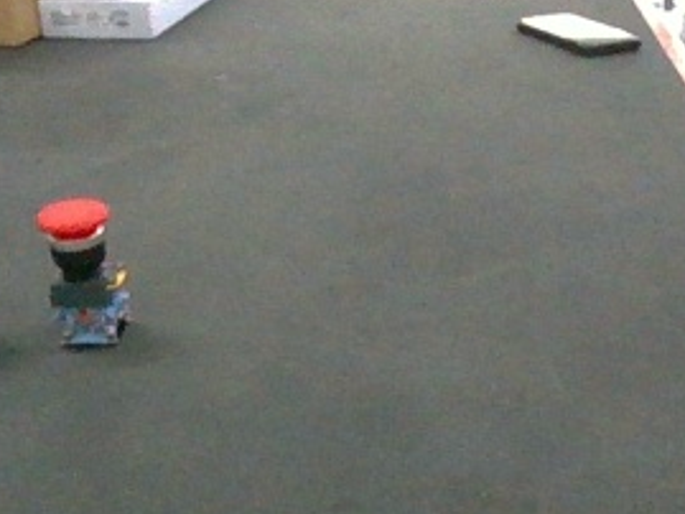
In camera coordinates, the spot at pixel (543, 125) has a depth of 958 mm.
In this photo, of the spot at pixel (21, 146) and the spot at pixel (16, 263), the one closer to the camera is the spot at pixel (16, 263).
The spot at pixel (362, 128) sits 968 mm from the camera.
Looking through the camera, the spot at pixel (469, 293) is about 652 mm away.
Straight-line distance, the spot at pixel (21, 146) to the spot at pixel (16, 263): 264 mm.
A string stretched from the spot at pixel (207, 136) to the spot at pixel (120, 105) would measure 143 mm.
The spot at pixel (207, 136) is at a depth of 959 mm.
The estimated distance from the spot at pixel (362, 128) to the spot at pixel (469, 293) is 352 mm.
